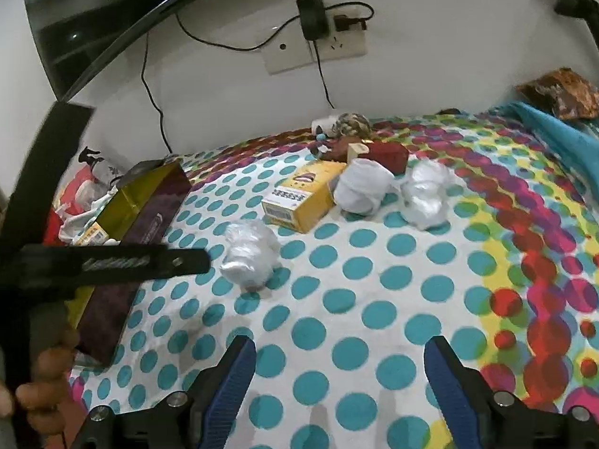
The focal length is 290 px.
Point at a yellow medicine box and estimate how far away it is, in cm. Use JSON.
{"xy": [301, 199], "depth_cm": 26.4}
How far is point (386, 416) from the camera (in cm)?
15.0
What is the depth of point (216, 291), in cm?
25.1
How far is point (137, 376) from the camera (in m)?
0.203
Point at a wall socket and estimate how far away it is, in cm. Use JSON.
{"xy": [288, 52], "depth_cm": 37.2}
